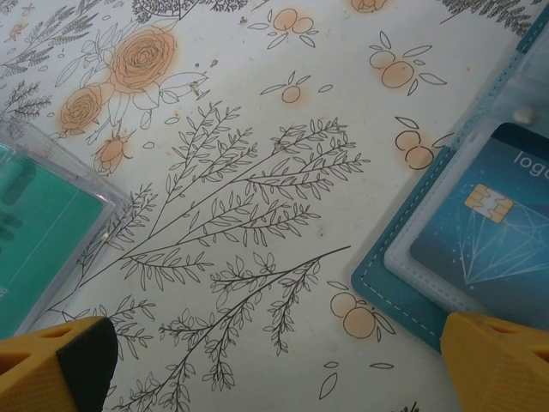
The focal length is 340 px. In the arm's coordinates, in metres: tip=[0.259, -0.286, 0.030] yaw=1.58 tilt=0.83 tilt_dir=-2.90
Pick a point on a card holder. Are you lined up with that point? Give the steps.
Card holder: pixel (408, 275)
Going straight down, the gripper lands at: (295, 331)
Offset right in the image ≈ 0.037 m
Offset up in the image ≈ 0.016 m
Image right, in the arm's axes = (cos(yaw), sin(yaw)) = (cos(1.58), sin(1.58)) = (-0.009, 1.000)
Image up, in the arm's axes = (-sin(yaw), cos(yaw)) = (-1.000, -0.009)
Move = offset right · image right + offset up · image up = 0.037 · (-0.009, 1.000) + 0.016 · (-1.000, -0.009) = (-0.016, 0.037) m
New position = tip + move = (0.259, -0.286) + (-0.016, 0.037) = (0.243, -0.249) m
Distance to move = √((-0.016)² + 0.037²) = 0.040 m
Lined up (within 0.02 m)? 0.040 ≥ 0.02, so no
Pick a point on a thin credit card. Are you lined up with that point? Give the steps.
Thin credit card: pixel (485, 240)
Going straight down, the gripper lands at: (295, 331)
Offset right in the image ≈ 0.060 m
Offset up in the image ≈ 0.024 m
Image right, in the arm's axes = (cos(yaw), sin(yaw)) = (cos(1.58), sin(1.58)) = (-0.009, 1.000)
Image up, in the arm's axes = (-sin(yaw), cos(yaw)) = (-1.000, -0.009)
Move = offset right · image right + offset up · image up = 0.060 · (-0.009, 1.000) + 0.024 · (-1.000, -0.009) = (-0.025, 0.060) m
New position = tip + move = (0.259, -0.286) + (-0.025, 0.060) = (0.234, -0.226) m
Distance to move = √((-0.025)² + 0.060²) = 0.065 m
Lined up (within 0.02 m)? 0.065 ≥ 0.02, so no
